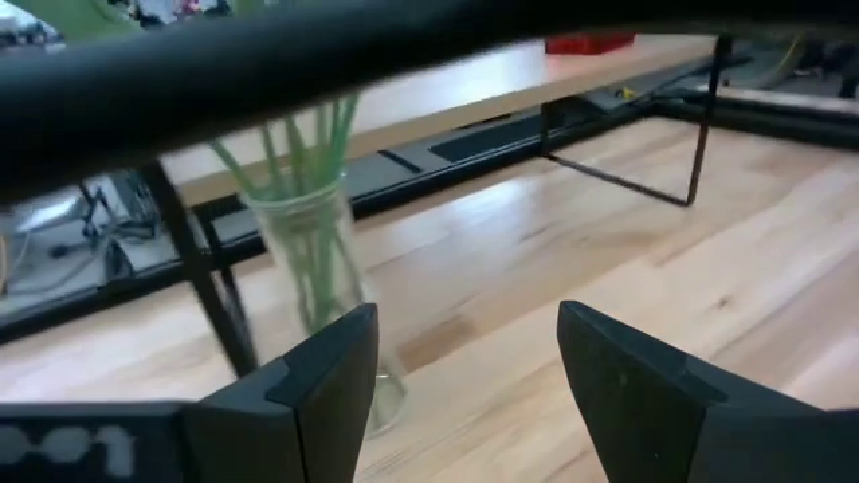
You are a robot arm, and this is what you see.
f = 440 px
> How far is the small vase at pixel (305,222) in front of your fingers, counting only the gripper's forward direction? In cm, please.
The fingertips would draw level with the small vase at pixel (305,222) after a forward move of 8.0 centimetres.
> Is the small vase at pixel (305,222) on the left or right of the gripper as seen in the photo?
To reach the small vase at pixel (305,222), the hand has to go left.
